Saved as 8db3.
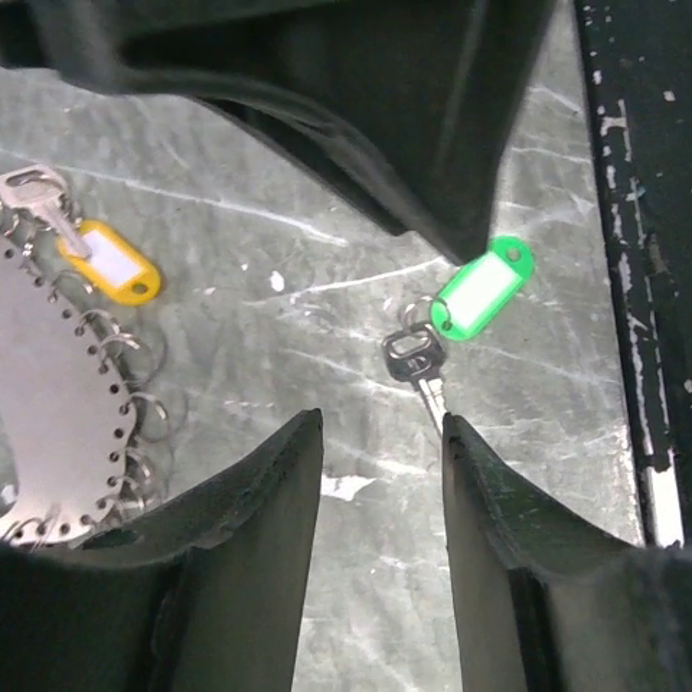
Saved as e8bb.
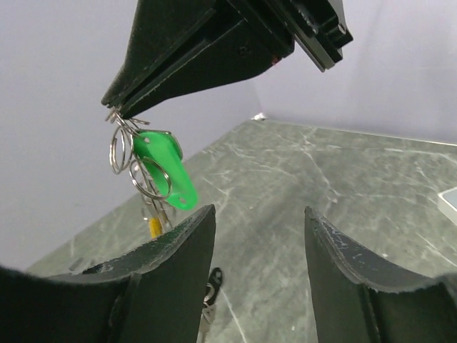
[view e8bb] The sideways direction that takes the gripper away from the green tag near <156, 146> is right.
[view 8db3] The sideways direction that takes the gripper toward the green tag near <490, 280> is right.
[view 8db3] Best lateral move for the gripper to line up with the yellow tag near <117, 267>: left.
